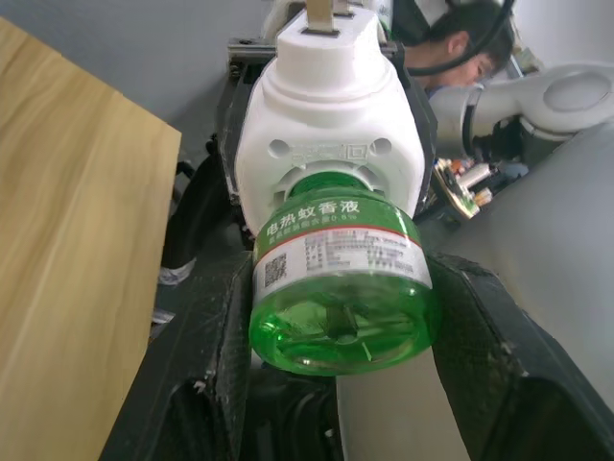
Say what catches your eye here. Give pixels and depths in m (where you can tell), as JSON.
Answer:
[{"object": "person", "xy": [458, 50]}, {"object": "green liquid bottle", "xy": [342, 289], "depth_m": 0.072}]

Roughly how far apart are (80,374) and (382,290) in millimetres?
317

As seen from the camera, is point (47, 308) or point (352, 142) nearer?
point (352, 142)

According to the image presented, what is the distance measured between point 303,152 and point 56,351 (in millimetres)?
302

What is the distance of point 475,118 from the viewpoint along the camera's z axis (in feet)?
1.005

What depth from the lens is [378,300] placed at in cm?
7.3

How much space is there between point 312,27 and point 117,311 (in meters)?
0.340

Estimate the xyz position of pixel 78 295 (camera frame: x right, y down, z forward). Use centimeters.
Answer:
(-20.3, 5.9, 33.5)

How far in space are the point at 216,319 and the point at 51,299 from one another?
12.68 inches

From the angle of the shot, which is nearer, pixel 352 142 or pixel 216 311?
pixel 216 311

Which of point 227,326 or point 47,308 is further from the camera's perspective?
point 47,308

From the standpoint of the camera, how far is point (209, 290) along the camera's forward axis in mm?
74

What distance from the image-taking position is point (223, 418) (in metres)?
0.061

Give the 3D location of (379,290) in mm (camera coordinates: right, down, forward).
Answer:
(14, 12, 71)

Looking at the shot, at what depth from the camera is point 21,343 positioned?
0.925ft

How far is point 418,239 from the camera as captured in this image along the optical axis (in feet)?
0.283

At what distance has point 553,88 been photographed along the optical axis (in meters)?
0.274

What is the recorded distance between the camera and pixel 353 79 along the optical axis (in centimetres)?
9.0
